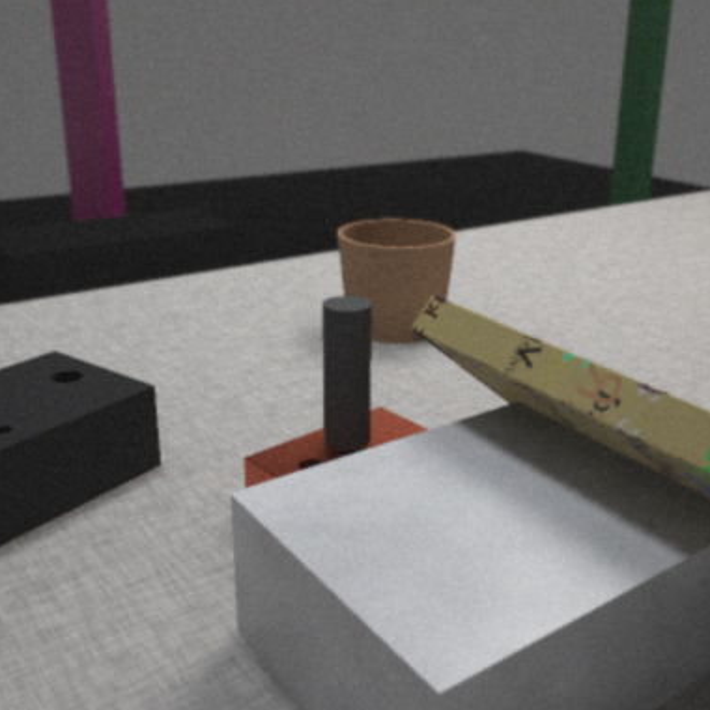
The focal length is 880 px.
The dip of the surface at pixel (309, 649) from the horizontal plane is 90 degrees.
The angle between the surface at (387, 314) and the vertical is 7 degrees.
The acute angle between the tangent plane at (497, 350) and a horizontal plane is 50 degrees.
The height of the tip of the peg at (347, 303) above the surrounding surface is 52 millimeters.
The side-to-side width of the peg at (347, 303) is 17 millimeters.
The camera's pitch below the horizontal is 22 degrees.
